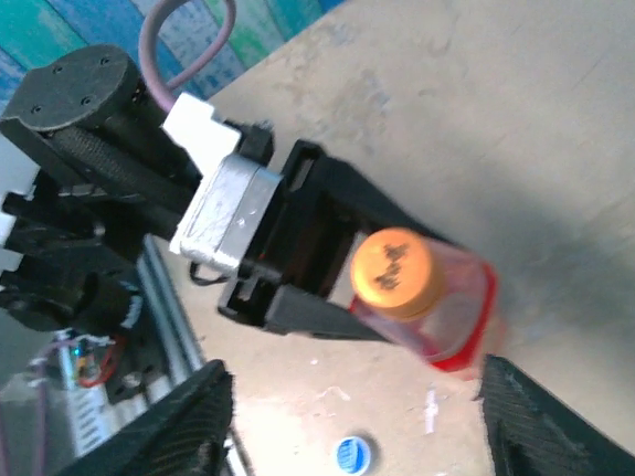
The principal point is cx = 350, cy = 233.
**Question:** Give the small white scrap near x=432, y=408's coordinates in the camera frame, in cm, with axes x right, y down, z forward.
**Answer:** (6.5, 13.8, 34.0)

